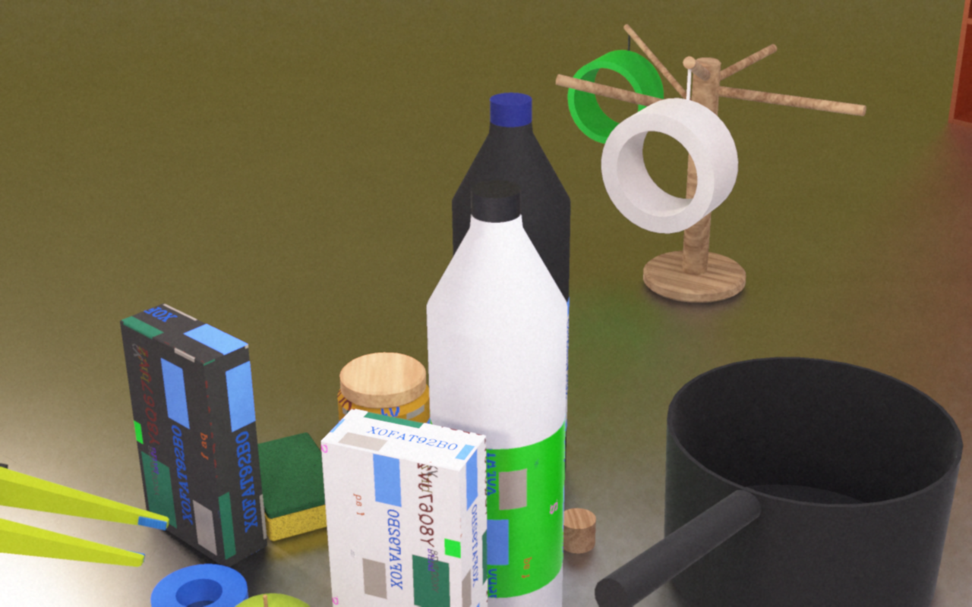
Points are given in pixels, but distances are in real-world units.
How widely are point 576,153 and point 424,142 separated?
20.5cm

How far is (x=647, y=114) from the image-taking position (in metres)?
1.159

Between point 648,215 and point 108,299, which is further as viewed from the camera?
point 108,299

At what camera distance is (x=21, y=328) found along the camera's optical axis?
1.363 m

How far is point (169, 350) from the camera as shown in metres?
0.961

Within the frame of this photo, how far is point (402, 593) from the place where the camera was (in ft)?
2.780

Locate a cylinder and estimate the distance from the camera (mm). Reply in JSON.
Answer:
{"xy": [579, 530], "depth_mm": 1015}

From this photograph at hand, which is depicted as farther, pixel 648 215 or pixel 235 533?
pixel 648 215

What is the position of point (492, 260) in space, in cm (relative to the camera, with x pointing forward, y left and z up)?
(83.2, -0.4, 2.6)

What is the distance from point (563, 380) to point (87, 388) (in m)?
0.555

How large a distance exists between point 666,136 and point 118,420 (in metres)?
0.916

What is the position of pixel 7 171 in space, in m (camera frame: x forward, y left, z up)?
(1.758, 0.605, 0.167)

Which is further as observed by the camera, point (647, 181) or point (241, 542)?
point (647, 181)

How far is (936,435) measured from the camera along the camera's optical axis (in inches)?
38.92

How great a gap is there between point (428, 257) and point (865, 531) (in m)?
0.720

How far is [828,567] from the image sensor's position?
0.896 meters

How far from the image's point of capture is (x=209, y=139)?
6.103ft

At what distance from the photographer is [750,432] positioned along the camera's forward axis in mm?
1074
